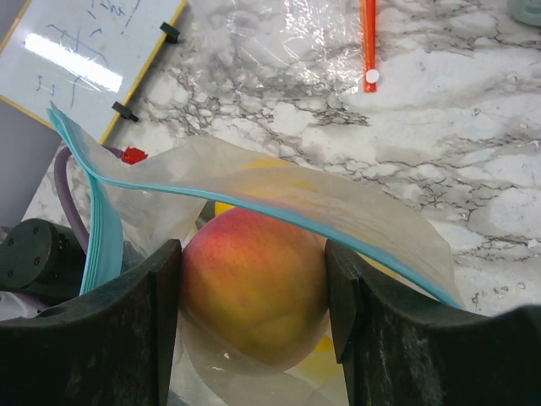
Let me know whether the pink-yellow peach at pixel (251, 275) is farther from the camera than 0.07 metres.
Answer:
yes
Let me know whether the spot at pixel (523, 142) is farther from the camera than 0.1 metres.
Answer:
yes
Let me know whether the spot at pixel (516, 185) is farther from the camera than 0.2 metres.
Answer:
yes
